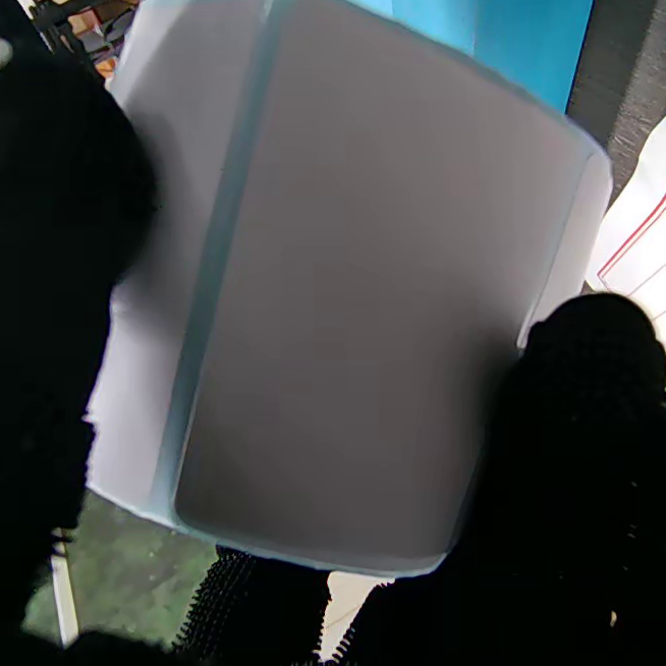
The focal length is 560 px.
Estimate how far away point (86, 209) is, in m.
0.070
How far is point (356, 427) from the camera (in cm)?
8.8
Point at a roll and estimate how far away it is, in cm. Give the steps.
Position in the image: (348, 275)
Endpoints: (220, 543), (401, 23)
Size in pixels = √((401 - 220)² + (543 - 23)²) = 551 px
Physical size ≈ 8.3 cm
Distance = focal length · physical size / size in pixels = 560 · 8.3 / 551 = 8.4 cm
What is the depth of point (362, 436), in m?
0.088
